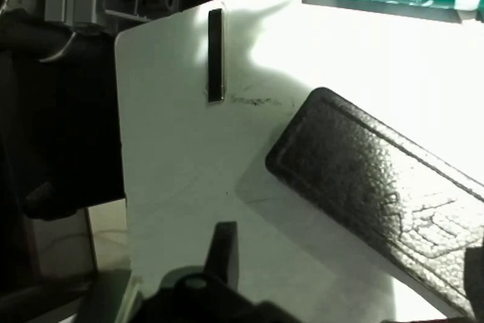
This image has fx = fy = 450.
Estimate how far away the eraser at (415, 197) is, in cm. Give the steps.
Actual size ≈ 5.0 cm
Endpoints: (378, 252), (441, 160)
Size in the image = sqrt((441 - 378)^2 + (252 - 160)^2) = 112 px
Distance = focal length * actual size / size in the image = 450 * 5.0 / 112 = 20.1 cm
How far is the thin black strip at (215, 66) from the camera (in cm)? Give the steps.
Actual size ≈ 5.6 cm
Endpoints: (215, 9), (215, 102)
Size in the image = 102 - 9 = 93 px
Distance = focal length * actual size / size in the image = 450 * 5.6 / 93 = 27.1 cm
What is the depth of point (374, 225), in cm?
20.4
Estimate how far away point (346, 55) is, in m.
0.243
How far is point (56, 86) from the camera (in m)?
0.342
